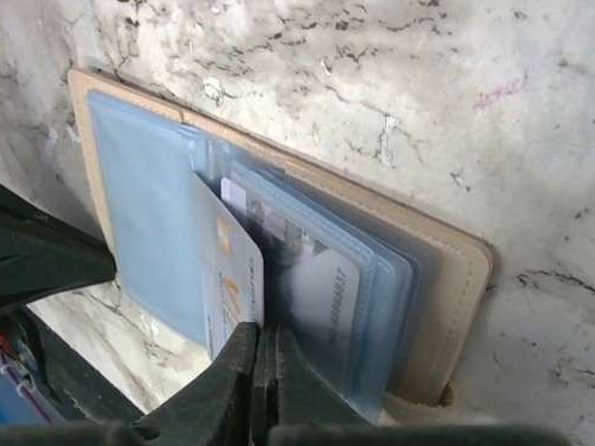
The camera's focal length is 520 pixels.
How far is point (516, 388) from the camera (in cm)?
12.2
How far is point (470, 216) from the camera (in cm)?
11.1
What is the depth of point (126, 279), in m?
0.23
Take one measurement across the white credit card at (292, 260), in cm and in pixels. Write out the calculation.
Actual span ≈ 5.7 cm
Edges: (226, 177), (351, 334)
Span in pixels = sqrt((351 - 226)^2 + (334 - 177)^2) = 201 px
